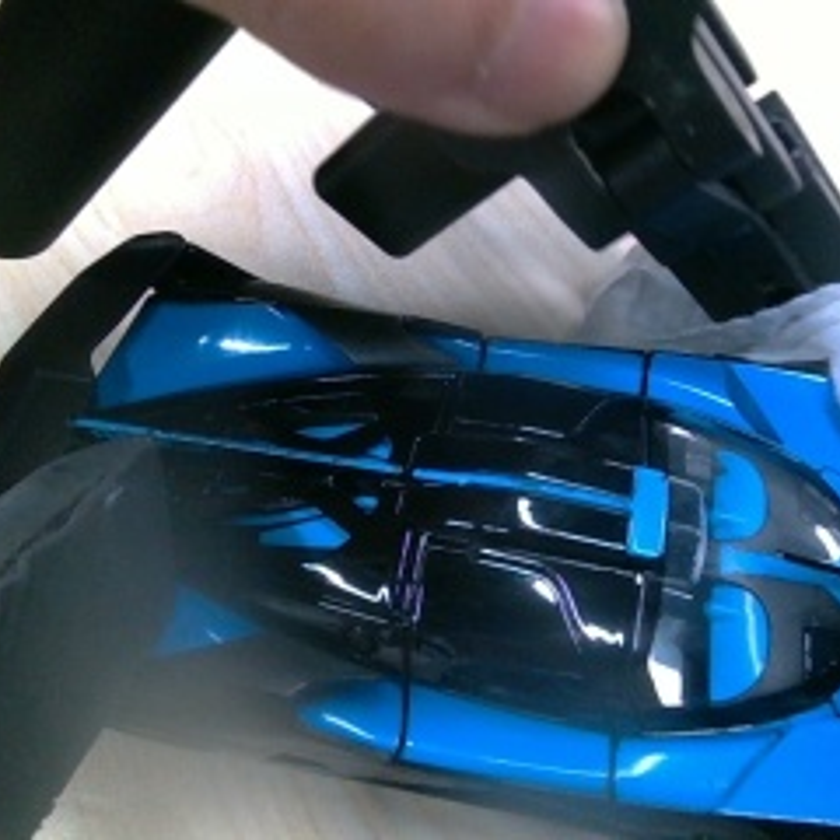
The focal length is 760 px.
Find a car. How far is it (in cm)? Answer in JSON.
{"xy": [537, 558], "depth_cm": 8.8}
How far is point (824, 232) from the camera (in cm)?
10.7
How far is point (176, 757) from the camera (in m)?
0.109
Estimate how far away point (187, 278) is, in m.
0.117
